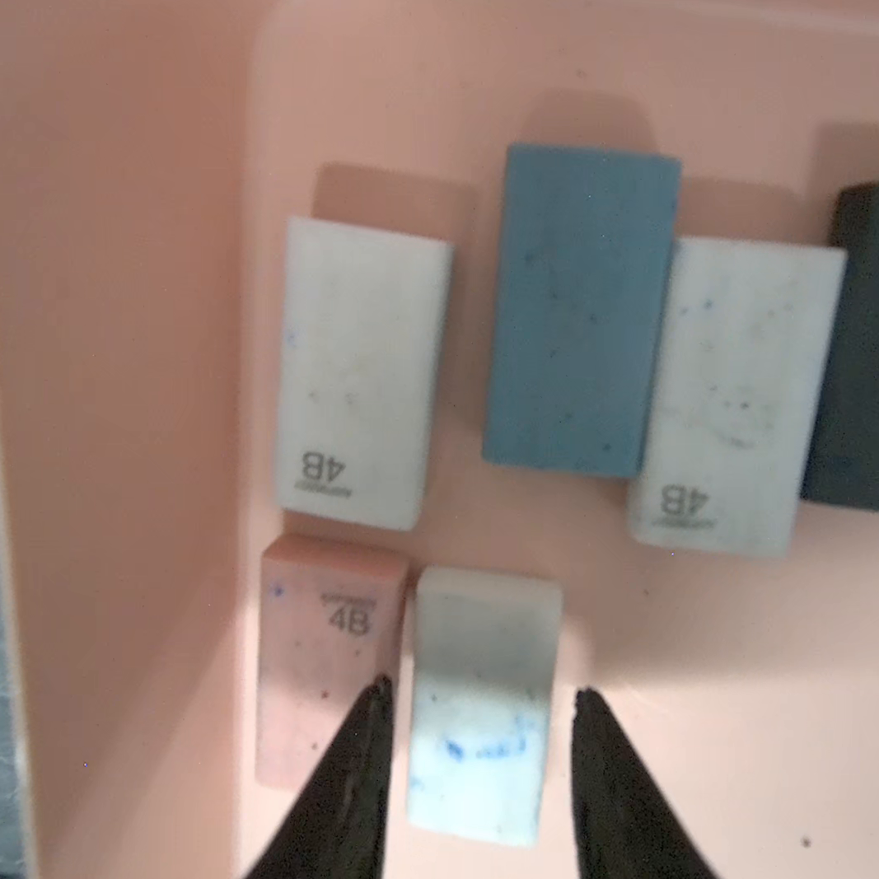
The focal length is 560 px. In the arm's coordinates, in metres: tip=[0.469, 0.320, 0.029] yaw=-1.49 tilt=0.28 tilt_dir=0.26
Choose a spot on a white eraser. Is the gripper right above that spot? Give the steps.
White eraser: at (480, 727)
Going straight down, the gripper lands at: (494, 707)
Error right in the picture ≈ -0.003 m
Error up in the picture ≈ -0.004 m
Picture right, in the arm's axes = (cos(yaw), sin(yaw)) = (cos(-1.49), sin(-1.49)) = (0.081, -0.997)
Picture up, in the arm's axes = (-sin(yaw), cos(yaw)) = (0.997, 0.081)
Move = error right × picture right + error up × picture up = -0.003 × (0.081, -0.997) + (-0.004) × (0.997, 0.081) = (-0.004, 0.003) m
Target = tip + move = (0.469, 0.320) + (-0.004, 0.003) = (0.465, 0.323) m
Distance to move = √((-0.004)² + 0.003²) = 0.005 m
Lined up (within 0.02 m)? 0.005 < 0.02, so yes
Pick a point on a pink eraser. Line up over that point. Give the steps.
Pink eraser: at (327, 656)
Going straight down, the gripper lands at: (494, 707)
Error right in the picture ≈ -0.031 m
Error up in the picture ≈ 0.006 m
Picture right, in the arm's axes = (cos(yaw), sin(yaw)) = (cos(-1.49), sin(-1.49)) = (0.081, -0.997)
Picture up, in the arm's axes = (-sin(yaw), cos(yaw)) = (0.997, 0.081)
Move = error right × picture right + error up × picture up = -0.031 × (0.081, -0.997) + 0.006 × (0.997, 0.081) = (0.003, 0.031) m
Target = tip + move = (0.469, 0.320) + (0.003, 0.031) = (0.472, 0.351) m
Distance to move = √(0.003² + 0.031²) = 0.031 m
Lined up already (within 0.02 m)? 0.031 ≥ 0.02, so no
